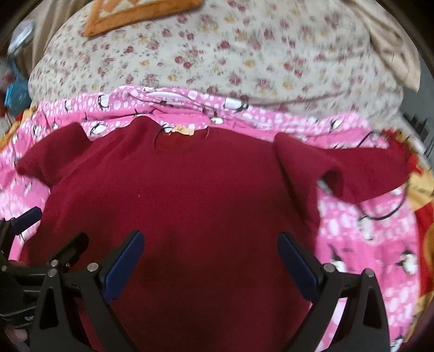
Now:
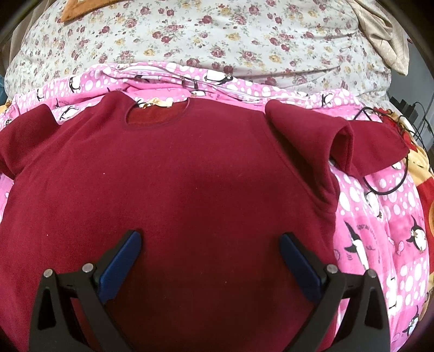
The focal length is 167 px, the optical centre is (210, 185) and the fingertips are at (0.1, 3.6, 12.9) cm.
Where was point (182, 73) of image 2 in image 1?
[202, 101]
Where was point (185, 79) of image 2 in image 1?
[206, 107]
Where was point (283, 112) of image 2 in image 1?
[288, 147]
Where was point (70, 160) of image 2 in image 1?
[107, 178]
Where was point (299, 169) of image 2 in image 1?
[295, 197]
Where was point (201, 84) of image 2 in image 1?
[219, 112]
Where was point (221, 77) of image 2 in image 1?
[238, 105]
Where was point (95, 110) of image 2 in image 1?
[126, 132]
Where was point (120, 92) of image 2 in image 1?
[147, 117]
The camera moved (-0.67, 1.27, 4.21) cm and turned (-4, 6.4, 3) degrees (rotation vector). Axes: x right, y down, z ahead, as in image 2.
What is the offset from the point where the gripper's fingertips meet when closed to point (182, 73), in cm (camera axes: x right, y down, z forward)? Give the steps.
Match in image 1: (202, 101)
Lens distortion: too large to triangulate
Depth ≈ 24.5 cm
Right of the camera ≈ -5.0 cm
Down from the camera ≈ -19.8 cm
From the fingertips = (right, down, depth) − fingertips = (-5.0, -19.8, 24.5) − (0.1, 3.6, 12.9) = (-5.1, -23.4, 11.6) cm
Is that point where the fingertips would close? no
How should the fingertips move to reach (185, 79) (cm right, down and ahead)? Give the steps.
Match in image 1: (206, 107)
Lens distortion: too large to triangulate
Depth ≈ 25.4 cm
Right of the camera ≈ -4.3 cm
Down from the camera ≈ -19.0 cm
From the fingertips = (right, down, depth) − fingertips = (-4.3, -19.0, 25.4) − (0.1, 3.6, 12.9) = (-4.4, -22.6, 12.5) cm
Is that point where the fingertips would close? no
